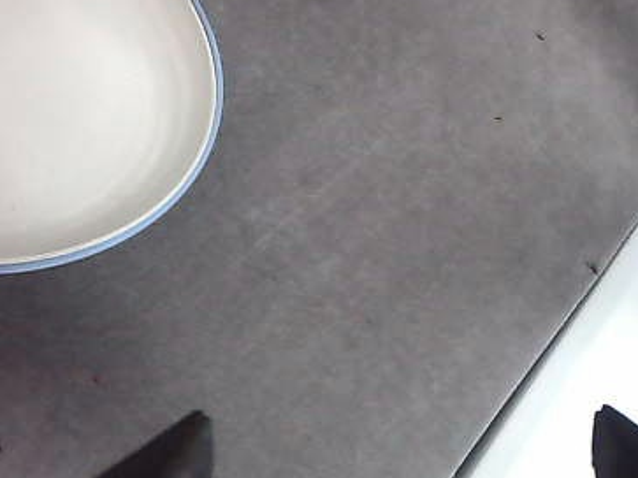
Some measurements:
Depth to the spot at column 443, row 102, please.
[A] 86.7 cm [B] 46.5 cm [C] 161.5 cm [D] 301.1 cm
B
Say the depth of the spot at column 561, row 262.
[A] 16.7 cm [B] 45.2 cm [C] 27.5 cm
B
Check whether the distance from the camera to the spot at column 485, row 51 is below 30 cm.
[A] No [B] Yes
A
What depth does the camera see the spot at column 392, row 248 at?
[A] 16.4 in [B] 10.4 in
A
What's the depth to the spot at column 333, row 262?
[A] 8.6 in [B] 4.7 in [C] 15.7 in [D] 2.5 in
C
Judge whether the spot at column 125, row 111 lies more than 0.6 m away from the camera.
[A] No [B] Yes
A
